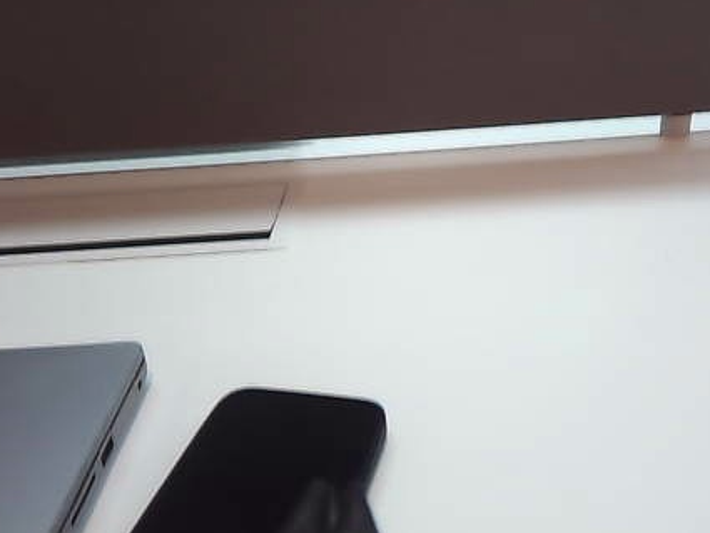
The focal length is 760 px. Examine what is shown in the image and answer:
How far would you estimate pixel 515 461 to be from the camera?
0.324 meters

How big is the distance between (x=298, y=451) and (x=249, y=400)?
4.4 centimetres

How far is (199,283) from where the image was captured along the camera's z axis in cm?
48.3

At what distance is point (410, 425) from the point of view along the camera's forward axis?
0.350 m

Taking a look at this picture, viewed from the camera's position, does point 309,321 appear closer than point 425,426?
No

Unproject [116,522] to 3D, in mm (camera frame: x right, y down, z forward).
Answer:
(-95, 102, 322)

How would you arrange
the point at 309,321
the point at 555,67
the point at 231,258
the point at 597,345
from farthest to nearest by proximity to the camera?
the point at 555,67 → the point at 231,258 → the point at 309,321 → the point at 597,345

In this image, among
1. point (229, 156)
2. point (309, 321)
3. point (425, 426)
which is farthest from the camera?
point (229, 156)

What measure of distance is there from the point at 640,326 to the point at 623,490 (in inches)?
4.56

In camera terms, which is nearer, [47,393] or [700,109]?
[47,393]

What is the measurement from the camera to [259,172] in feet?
2.073

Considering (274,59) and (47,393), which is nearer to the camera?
(47,393)

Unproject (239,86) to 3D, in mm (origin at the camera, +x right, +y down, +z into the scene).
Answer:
(-90, -141, 596)

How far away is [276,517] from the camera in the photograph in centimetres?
29.9

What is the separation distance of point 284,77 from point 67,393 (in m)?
0.314

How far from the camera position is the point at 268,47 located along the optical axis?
57.7cm

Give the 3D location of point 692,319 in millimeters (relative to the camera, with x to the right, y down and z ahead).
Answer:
(179, 29, 395)

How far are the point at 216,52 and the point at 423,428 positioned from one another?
0.359m

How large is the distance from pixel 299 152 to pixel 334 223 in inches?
5.66

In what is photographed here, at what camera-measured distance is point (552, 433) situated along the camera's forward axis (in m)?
0.335

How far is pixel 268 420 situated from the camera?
34.8 centimetres

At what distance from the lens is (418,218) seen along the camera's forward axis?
0.530m

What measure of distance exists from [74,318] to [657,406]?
0.326 m
